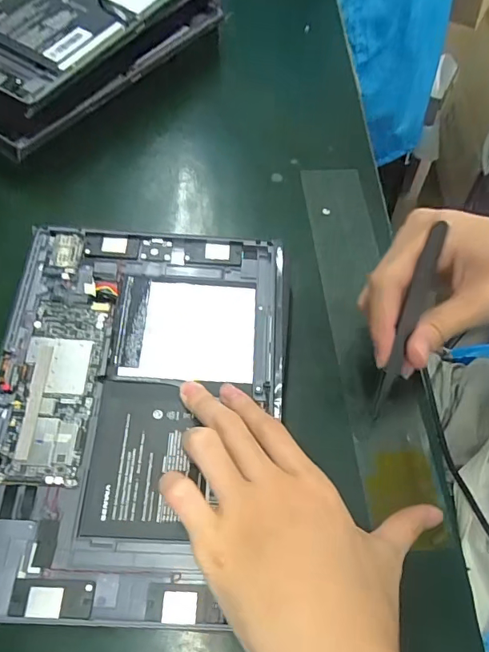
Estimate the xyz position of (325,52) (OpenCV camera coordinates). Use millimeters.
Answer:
(85, -270, 552)

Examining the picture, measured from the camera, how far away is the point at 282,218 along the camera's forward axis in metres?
0.394

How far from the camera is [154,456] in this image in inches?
9.71

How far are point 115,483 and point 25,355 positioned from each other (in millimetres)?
105

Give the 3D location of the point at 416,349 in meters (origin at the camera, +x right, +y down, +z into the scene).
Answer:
(0.093, 0.015, 0.246)

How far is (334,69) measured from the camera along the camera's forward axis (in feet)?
1.766

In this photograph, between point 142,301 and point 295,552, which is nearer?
point 295,552

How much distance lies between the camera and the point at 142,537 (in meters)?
0.221

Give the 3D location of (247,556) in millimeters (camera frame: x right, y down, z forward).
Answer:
(1, 99, 175)

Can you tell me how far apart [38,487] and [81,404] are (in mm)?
54

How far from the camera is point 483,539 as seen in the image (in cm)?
32.3

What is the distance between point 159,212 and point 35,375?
0.178 metres

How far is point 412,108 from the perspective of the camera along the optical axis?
39.02 inches

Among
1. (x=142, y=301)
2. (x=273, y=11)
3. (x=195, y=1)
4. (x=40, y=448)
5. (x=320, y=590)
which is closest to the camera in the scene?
(x=320, y=590)

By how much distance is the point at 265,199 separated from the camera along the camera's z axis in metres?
0.410

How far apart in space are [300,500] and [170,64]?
42.3 centimetres

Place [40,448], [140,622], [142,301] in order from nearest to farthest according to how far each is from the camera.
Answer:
1. [140,622]
2. [40,448]
3. [142,301]

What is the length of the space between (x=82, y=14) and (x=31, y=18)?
0.041 metres

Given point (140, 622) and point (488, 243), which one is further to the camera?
point (488, 243)

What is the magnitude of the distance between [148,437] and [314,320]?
6.11 inches

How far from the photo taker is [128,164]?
1.399 feet

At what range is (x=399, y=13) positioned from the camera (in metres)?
0.862

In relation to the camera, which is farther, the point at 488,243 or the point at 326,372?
the point at 326,372
